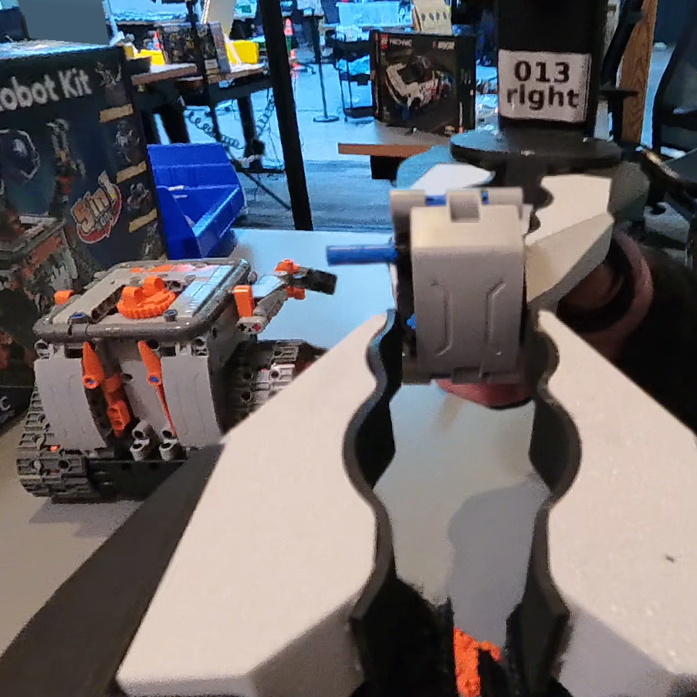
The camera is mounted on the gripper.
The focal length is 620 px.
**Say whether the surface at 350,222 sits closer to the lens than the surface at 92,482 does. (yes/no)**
No.

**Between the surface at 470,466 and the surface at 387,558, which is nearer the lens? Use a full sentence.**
Of the surface at 387,558 and the surface at 470,466, nearest the camera position is the surface at 387,558.

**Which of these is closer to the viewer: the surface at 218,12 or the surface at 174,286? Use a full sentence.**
In the depth comparison of the surface at 218,12 and the surface at 174,286, the closer one is the surface at 174,286.

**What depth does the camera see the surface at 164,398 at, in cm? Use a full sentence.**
From the viewpoint of this photo, the surface at 164,398 is 34.8 cm away.

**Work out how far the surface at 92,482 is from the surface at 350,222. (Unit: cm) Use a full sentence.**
Between the surface at 92,482 and the surface at 350,222, the distance is 311.2 cm.

